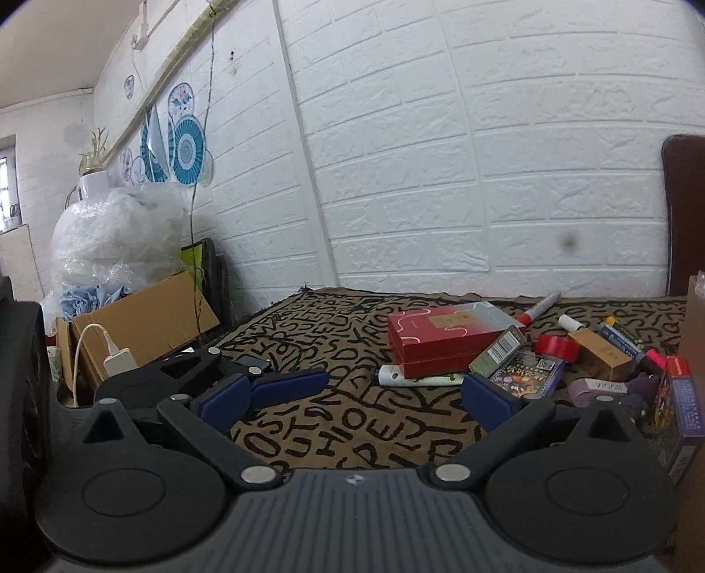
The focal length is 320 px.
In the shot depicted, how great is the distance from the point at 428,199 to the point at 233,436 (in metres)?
0.41

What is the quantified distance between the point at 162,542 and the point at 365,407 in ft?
0.84

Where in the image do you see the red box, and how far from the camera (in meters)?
(445, 341), 0.279 meters

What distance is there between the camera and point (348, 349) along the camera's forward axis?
0.39 metres

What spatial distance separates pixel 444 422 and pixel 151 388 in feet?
0.69

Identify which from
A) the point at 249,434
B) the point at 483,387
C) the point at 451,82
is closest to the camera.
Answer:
the point at 483,387

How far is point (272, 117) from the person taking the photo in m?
0.55

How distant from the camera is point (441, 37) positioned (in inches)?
13.87

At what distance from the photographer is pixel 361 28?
401 millimetres

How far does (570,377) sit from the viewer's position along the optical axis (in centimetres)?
23.7

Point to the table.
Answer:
(334, 423)

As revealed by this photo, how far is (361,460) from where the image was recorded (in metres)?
0.22

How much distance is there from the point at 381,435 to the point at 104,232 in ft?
2.14

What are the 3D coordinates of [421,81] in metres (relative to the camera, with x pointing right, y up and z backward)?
(0.095, 0.320, -0.400)

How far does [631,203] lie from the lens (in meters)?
0.31

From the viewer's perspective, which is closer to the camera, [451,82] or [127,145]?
[451,82]

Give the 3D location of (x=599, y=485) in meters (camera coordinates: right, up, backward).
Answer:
(0.047, -0.036, -0.042)

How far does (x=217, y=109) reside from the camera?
0.62 metres

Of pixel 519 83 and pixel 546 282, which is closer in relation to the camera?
pixel 519 83
